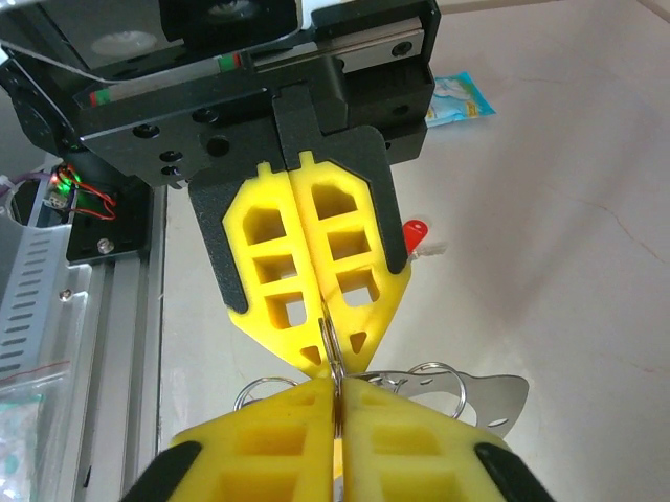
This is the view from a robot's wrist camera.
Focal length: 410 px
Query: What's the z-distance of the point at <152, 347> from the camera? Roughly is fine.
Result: 12 inches.
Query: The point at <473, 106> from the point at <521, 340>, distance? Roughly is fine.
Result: 11 inches.
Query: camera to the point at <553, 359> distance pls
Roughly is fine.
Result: 12 inches.
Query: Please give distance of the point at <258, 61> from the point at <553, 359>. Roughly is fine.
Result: 12 inches.
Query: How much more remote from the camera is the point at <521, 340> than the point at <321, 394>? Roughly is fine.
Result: 9 inches.
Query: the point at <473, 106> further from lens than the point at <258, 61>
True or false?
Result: True.
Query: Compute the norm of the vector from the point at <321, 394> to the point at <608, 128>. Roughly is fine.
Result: 20 inches.
